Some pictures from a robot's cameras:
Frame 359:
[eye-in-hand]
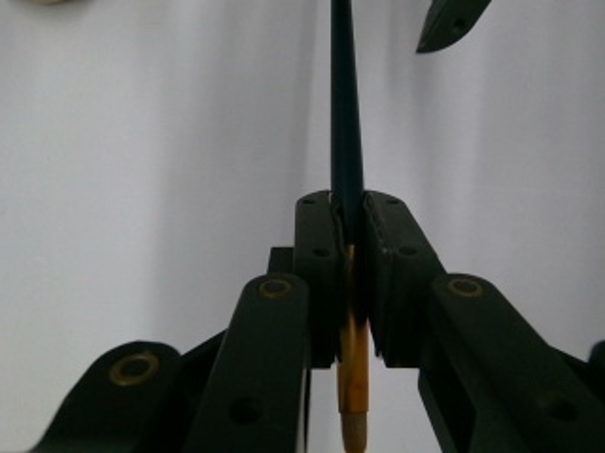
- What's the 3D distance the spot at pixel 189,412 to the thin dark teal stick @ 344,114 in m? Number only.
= 0.063
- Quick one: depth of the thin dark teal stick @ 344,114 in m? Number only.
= 0.087
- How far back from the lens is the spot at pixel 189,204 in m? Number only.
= 0.195
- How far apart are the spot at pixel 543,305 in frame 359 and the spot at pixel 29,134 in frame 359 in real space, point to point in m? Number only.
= 0.254
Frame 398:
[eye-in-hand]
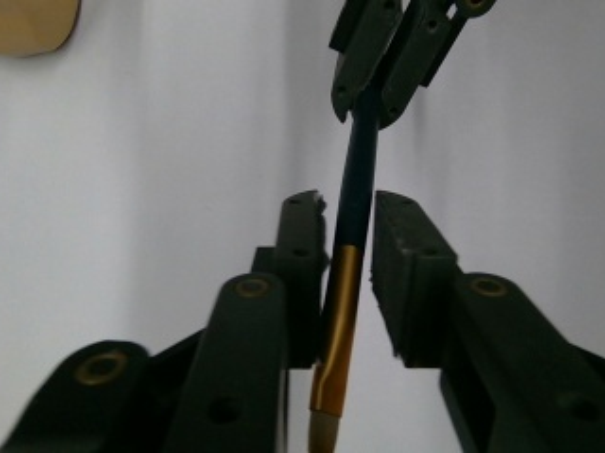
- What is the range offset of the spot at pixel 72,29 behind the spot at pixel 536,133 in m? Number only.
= 0.028
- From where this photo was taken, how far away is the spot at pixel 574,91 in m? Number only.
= 0.184
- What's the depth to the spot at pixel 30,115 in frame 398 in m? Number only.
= 0.214
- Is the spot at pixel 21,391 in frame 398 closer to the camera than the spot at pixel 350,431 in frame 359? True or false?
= false
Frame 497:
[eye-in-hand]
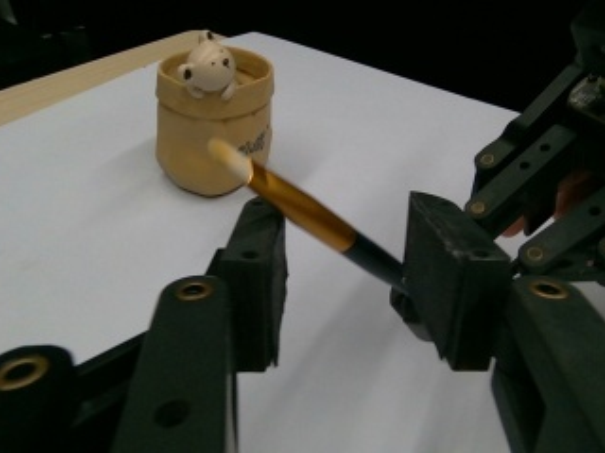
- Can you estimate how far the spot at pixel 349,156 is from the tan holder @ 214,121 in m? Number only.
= 0.134
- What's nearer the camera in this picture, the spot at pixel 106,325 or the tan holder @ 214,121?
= spot at pixel 106,325
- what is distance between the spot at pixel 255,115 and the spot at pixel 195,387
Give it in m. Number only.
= 0.238
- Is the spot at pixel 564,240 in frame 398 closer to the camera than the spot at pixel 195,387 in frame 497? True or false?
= false
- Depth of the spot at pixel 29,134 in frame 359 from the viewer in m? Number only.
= 0.209
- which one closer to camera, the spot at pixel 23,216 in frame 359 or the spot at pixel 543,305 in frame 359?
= spot at pixel 543,305 in frame 359
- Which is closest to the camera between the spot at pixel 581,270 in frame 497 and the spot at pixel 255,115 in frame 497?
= spot at pixel 581,270 in frame 497
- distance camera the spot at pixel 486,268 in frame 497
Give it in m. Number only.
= 0.074
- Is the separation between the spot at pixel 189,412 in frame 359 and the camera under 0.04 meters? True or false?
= false
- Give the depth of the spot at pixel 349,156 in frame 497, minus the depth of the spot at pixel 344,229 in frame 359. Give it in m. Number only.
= 0.259
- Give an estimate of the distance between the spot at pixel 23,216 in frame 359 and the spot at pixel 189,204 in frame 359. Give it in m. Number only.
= 0.089
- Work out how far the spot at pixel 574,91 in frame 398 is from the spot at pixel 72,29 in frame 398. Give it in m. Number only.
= 0.248
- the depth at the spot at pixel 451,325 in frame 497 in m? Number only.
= 0.080
